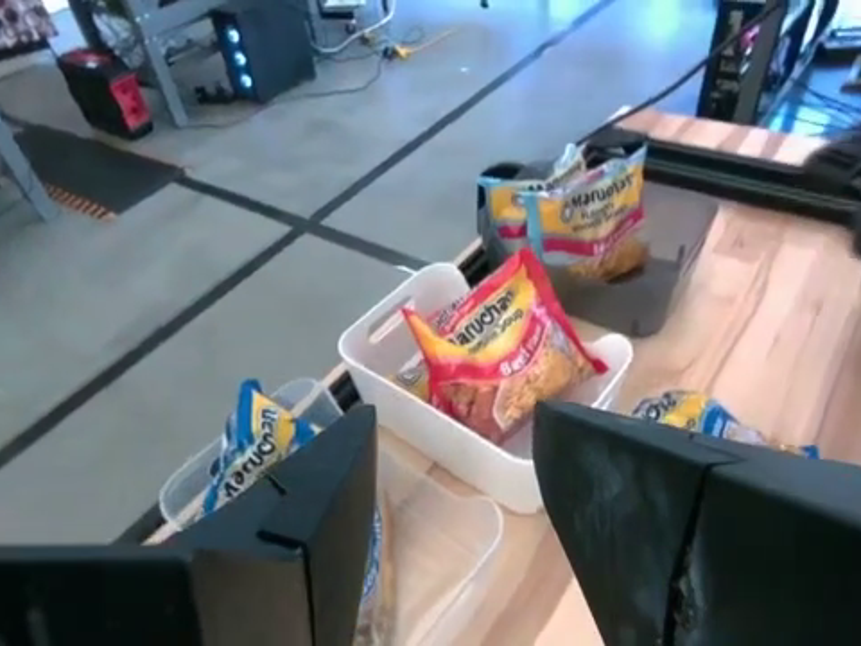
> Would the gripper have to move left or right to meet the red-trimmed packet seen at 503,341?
Right.
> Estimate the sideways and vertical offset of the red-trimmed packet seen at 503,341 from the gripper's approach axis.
2.6 inches to the right, 4.0 inches down.
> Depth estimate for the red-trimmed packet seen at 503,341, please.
17.1 inches.
